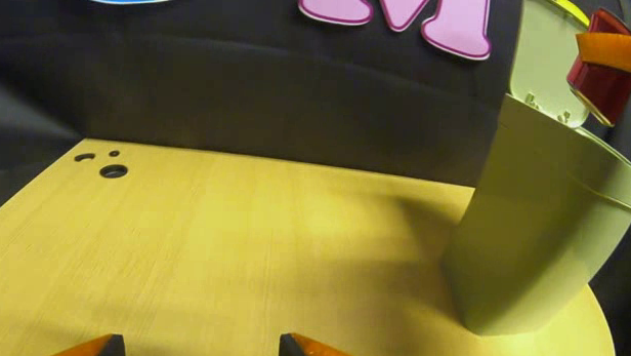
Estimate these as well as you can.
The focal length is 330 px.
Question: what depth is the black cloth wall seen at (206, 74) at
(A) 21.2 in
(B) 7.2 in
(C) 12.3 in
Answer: (A) 21.2 in

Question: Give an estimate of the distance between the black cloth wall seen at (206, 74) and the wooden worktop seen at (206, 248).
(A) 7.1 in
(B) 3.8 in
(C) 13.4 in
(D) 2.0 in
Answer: (C) 13.4 in

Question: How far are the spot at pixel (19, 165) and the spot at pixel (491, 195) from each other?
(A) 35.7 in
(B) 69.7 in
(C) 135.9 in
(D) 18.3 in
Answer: (A) 35.7 in

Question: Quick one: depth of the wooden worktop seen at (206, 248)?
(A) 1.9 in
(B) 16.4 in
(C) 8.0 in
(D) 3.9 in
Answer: (B) 16.4 in

